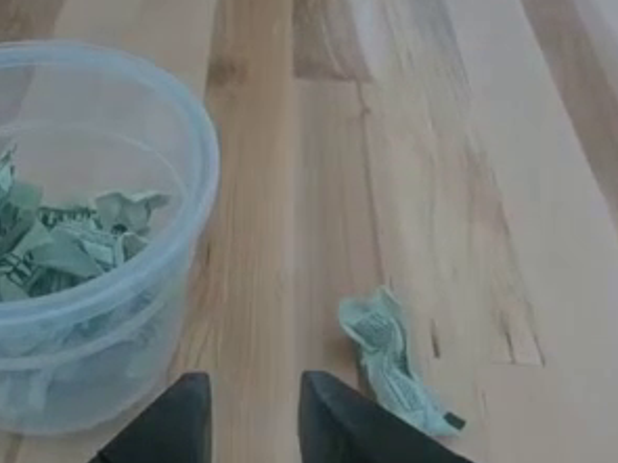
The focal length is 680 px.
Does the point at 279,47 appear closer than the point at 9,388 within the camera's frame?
No

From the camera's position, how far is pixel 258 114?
33.2cm

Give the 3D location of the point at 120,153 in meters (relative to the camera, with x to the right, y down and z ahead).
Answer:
(-0.060, -0.025, 0.214)

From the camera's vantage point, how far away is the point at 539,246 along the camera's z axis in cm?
29.1

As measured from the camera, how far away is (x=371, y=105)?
345 mm

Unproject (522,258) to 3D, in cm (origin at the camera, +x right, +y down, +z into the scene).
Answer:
(8.2, 1.1, 28.6)

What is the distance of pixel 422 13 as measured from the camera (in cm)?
41.0

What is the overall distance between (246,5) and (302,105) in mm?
97

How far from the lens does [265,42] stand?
37.4cm

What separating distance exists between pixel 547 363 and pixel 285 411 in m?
0.095

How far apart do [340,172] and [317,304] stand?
0.247 ft

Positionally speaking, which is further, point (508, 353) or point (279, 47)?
point (279, 47)

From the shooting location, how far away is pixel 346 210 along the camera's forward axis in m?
0.293

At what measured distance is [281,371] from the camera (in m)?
0.234

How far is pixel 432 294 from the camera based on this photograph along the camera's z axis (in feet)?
0.877

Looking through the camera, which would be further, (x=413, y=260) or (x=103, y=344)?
(x=413, y=260)

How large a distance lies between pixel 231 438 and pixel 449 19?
28.5cm
